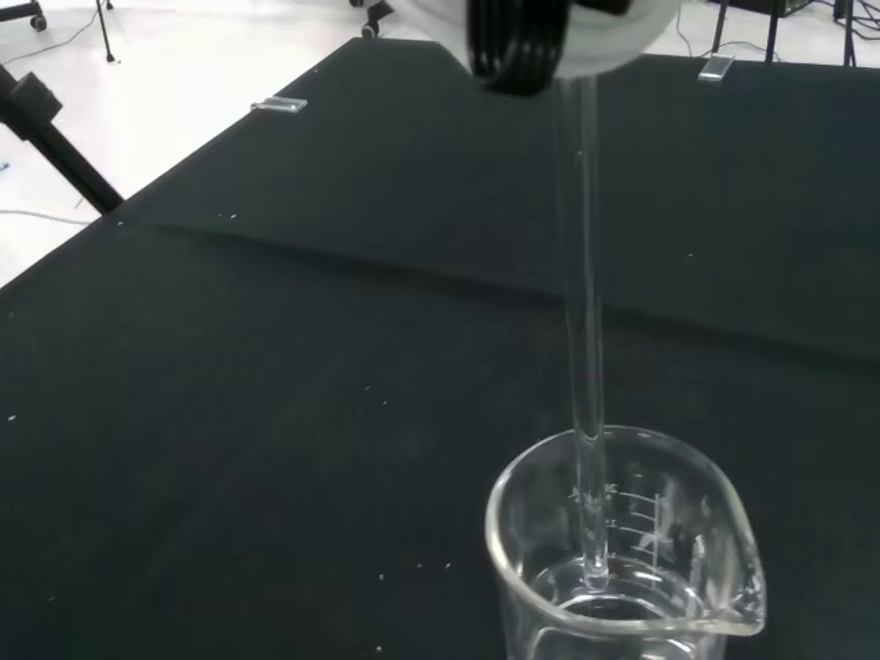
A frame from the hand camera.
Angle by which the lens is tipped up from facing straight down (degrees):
52
